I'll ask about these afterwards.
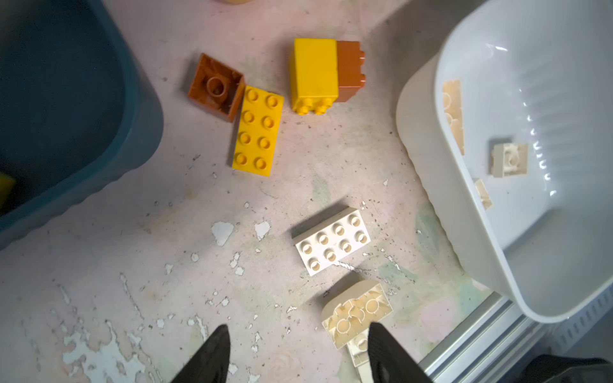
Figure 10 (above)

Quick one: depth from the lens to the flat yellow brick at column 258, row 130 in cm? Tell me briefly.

Depth: 17.7cm.

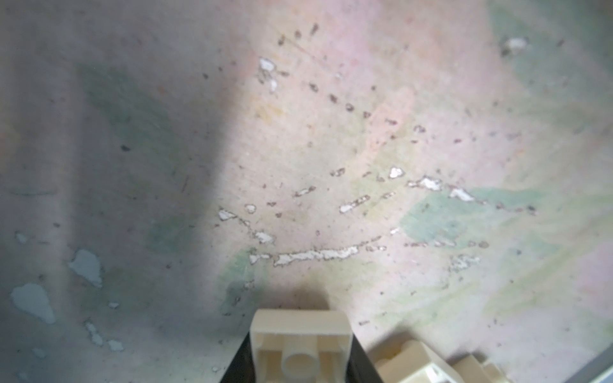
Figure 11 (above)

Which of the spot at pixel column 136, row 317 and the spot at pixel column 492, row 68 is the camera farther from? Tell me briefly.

My answer is the spot at pixel column 136, row 317.

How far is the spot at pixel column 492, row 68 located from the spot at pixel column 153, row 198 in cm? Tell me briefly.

Around 11.3cm, point to point.

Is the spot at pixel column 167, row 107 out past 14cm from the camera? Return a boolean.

False

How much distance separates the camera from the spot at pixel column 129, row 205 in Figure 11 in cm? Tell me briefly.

Its depth is about 7.7cm.

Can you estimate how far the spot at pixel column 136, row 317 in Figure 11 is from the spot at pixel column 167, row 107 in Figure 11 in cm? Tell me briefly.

8.5cm or so.

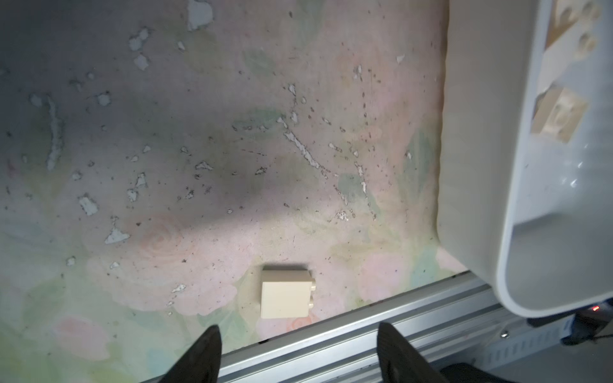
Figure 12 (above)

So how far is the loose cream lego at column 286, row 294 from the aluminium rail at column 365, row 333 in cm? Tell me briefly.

Estimated: 10.1cm.

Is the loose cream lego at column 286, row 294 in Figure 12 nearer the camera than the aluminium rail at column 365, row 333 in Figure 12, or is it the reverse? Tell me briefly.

Should be the loose cream lego.

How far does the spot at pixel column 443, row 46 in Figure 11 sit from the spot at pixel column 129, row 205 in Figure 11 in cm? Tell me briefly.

Around 11.1cm, point to point.

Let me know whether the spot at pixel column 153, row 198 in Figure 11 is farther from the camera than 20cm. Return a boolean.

False

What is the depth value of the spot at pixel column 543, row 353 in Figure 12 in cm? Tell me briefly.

Estimated at 26.3cm.

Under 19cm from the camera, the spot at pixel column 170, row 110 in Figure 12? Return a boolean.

True

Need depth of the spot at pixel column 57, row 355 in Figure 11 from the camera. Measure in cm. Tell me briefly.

Maybe 10.2cm.

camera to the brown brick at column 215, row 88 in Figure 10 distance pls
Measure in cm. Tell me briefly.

Roughly 16.2cm from the viewpoint.

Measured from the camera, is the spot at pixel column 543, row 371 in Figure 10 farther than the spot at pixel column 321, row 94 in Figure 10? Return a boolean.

True

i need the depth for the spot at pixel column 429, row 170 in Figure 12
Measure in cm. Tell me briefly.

Around 16.9cm.

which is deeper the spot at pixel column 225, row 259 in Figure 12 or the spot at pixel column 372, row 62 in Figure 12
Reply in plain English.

The spot at pixel column 225, row 259 in Figure 12, I'd say.

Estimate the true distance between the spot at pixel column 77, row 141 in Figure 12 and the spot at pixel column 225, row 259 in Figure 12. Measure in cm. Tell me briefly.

approx 11.1cm

